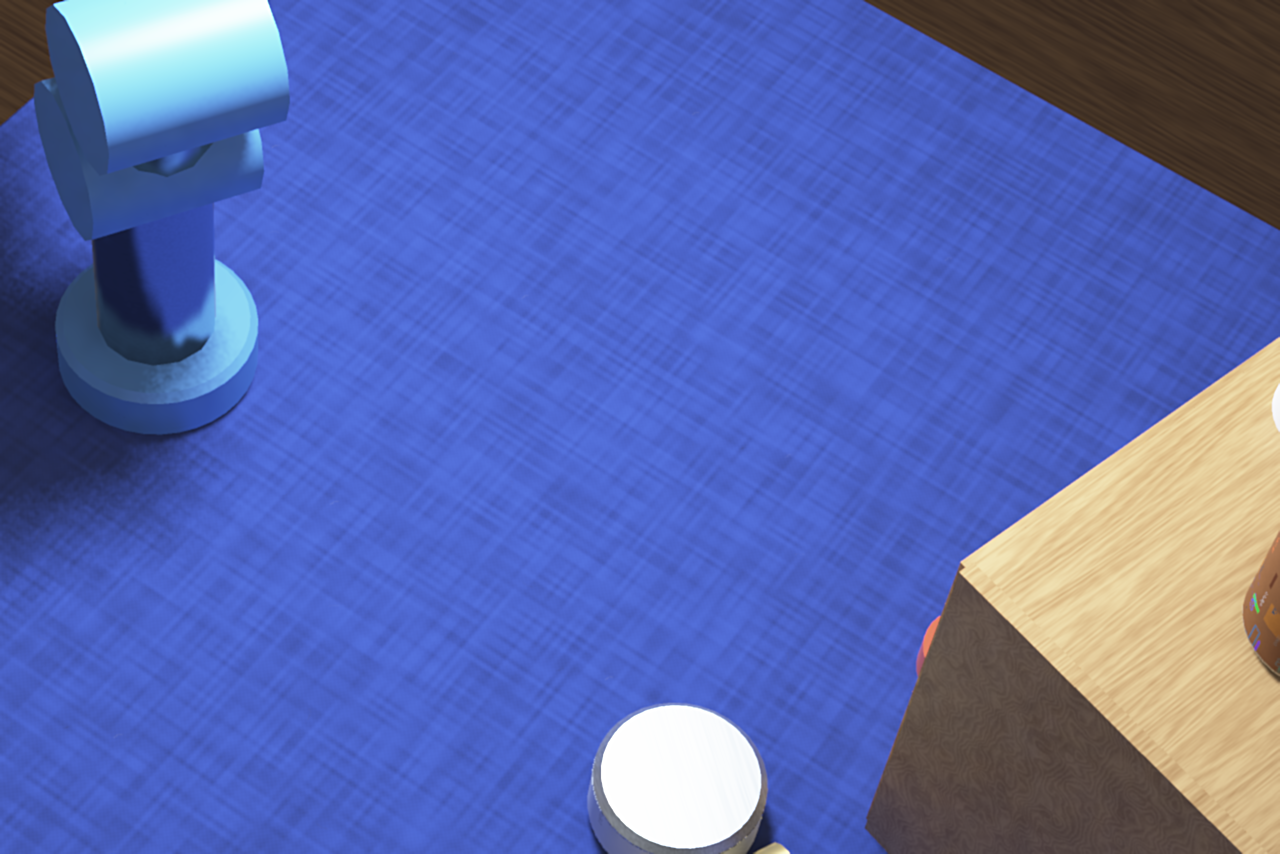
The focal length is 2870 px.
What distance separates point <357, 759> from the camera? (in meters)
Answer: 1.40 metres from the camera.
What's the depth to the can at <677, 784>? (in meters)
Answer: Estimated at 1.37 metres.
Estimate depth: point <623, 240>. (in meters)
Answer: Estimated at 1.61 metres.
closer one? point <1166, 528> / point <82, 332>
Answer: It looks like point <1166, 528> is nearer.
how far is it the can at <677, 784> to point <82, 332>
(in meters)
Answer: About 0.40 metres.
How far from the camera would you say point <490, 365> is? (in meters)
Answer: Its depth is about 1.55 metres.
